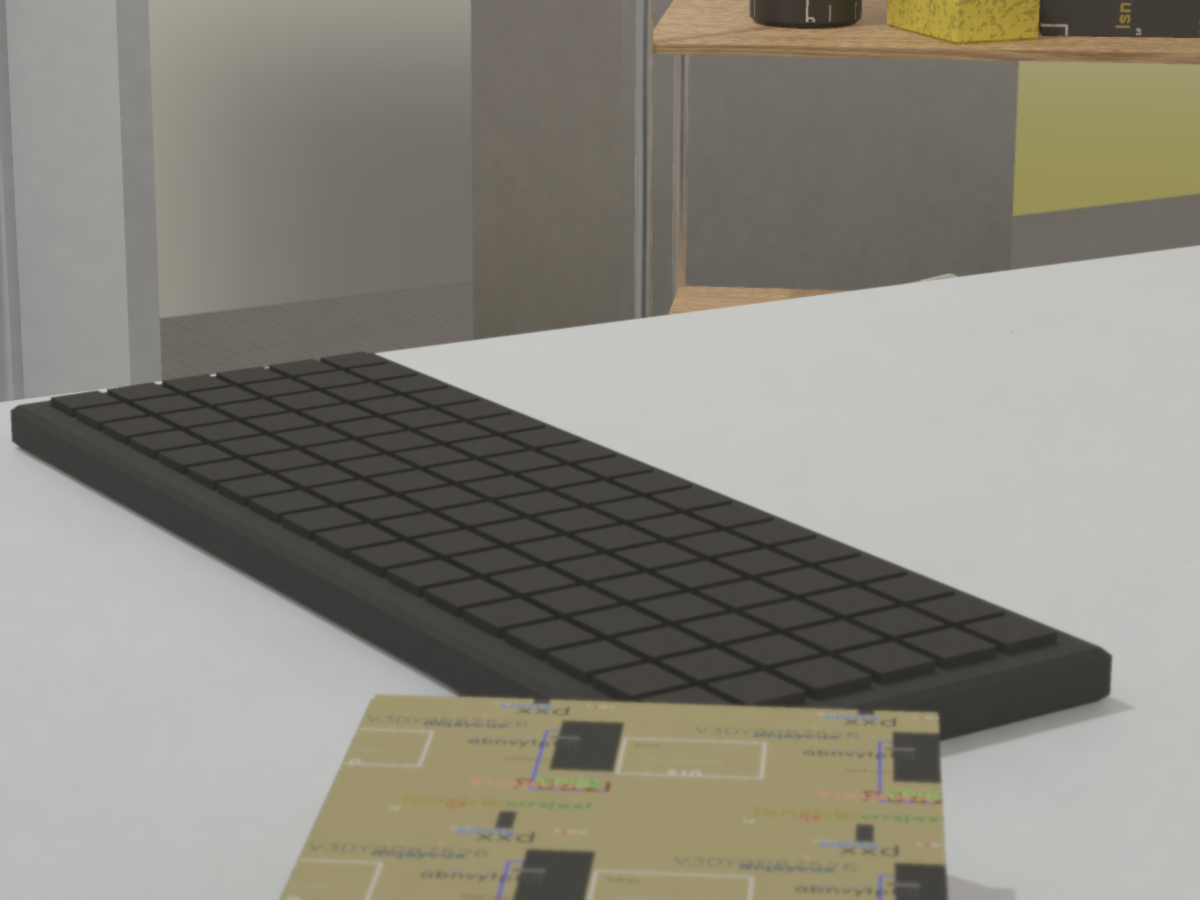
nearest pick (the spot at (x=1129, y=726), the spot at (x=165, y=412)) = spot at (x=1129, y=726)
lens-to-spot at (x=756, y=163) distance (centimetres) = 338.5
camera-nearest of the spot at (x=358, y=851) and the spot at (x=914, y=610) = spot at (x=358, y=851)
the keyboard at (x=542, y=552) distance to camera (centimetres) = 80.0
